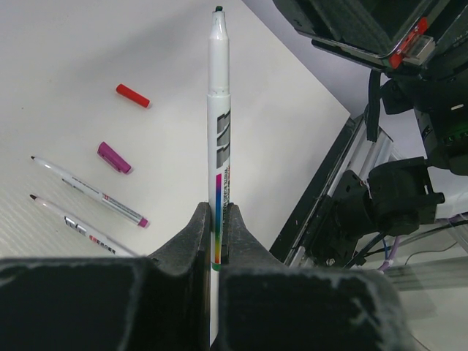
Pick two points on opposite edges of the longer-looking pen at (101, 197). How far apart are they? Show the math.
True size ≈ 13.4 cm
Edge pixels: (31, 156), (147, 225)
Size in the image = √((147 - 31)² + (225 - 156)²) = 135 px
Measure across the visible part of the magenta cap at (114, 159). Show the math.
True size ≈ 4.2 cm
Edge pixels: (99, 146), (128, 172)
Size in the image = √((128 - 99)² + (172 - 146)²) = 39 px
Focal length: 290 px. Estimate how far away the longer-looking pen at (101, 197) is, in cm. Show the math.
Depth = focal length · true size / size in the image = 290 · 13.4 / 135 = 28.8 cm
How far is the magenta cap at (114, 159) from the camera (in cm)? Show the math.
Depth = focal length · true size / size in the image = 290 · 4.2 / 39 = 31.2 cm
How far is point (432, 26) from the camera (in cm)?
11.6
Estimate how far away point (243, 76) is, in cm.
49.2
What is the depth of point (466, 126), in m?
0.203
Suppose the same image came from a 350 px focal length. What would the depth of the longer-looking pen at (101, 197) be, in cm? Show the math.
Depth = focal length · true size / size in the image = 350 · 13.4 / 135 = 34.7 cm
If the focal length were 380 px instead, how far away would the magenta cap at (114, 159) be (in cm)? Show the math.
Depth = focal length · true size / size in the image = 380 · 4.2 / 39 = 40.9 cm
